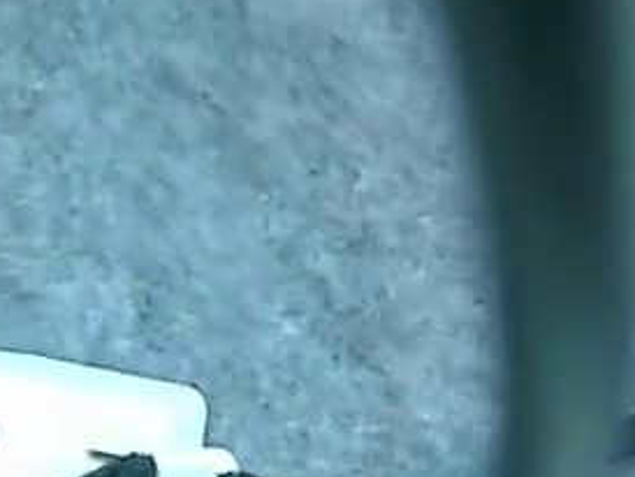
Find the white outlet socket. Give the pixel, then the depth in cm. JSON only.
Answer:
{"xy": [26, 431], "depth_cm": 15.6}

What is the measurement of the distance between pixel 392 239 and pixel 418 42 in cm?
2.9

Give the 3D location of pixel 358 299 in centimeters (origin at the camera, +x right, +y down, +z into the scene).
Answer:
(0.6, 1.0, 16.1)

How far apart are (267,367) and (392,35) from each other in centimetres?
5.4

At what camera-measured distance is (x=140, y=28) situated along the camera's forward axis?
163 mm

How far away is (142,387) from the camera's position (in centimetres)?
16.0

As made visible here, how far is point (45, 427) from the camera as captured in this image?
0.510 feet

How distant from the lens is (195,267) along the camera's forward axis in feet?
0.542

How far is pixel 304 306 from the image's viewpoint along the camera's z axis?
163 mm

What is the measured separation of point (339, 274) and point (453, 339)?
0.020 m

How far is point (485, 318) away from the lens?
0.157 metres

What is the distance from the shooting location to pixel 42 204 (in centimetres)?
16.8

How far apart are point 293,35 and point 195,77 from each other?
16mm

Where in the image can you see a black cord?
[511, 214]

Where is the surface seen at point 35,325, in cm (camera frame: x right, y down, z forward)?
(-4.7, 1.4, 17.1)

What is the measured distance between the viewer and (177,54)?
0.162 meters
